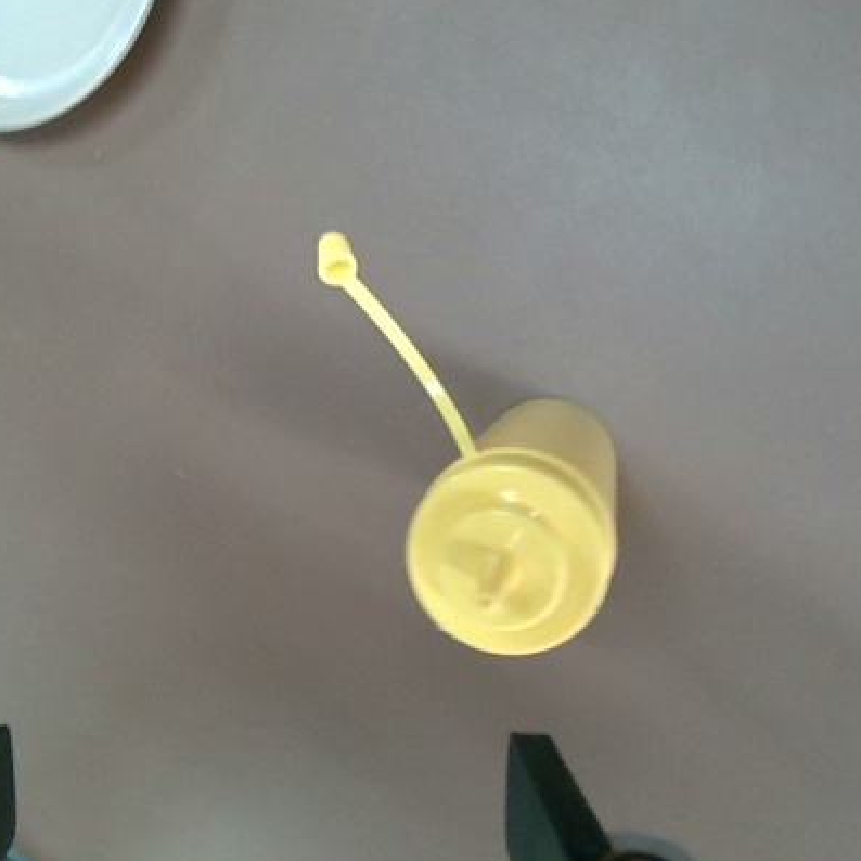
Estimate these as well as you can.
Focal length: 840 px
From the fingertips, the nearer of the cream-white plate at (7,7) and the yellow bottle is the yellow bottle.
